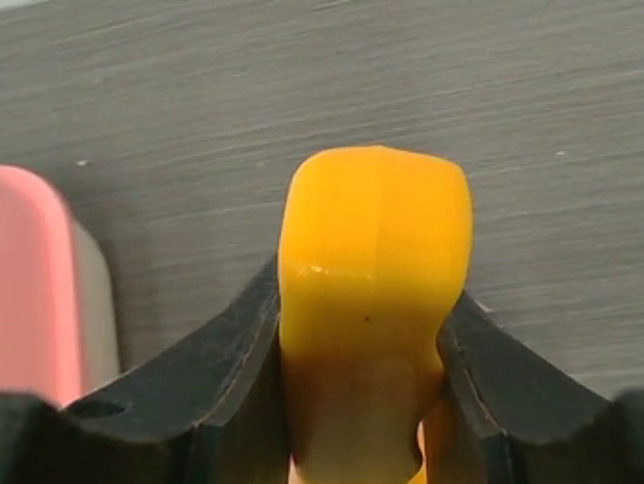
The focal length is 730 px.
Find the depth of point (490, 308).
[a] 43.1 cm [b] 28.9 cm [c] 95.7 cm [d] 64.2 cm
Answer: [a]
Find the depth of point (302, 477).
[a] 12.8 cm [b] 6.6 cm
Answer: [a]
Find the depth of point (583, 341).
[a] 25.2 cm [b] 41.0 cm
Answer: [b]
